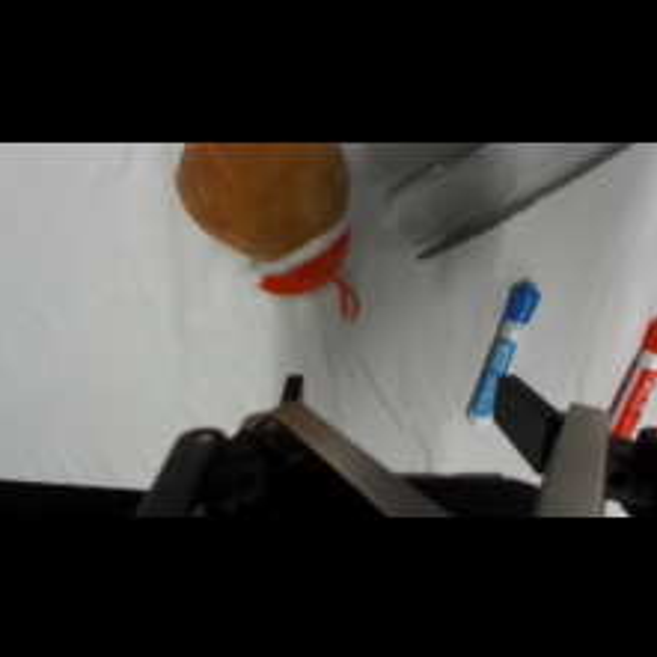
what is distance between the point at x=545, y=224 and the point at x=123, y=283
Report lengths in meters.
0.332 m
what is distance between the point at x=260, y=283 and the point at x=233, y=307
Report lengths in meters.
0.049 m
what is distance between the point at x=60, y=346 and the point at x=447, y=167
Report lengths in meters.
0.352 m
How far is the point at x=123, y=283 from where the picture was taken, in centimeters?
29.7 cm
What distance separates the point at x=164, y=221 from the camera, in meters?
0.279 m
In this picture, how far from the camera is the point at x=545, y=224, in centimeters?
26.4 cm
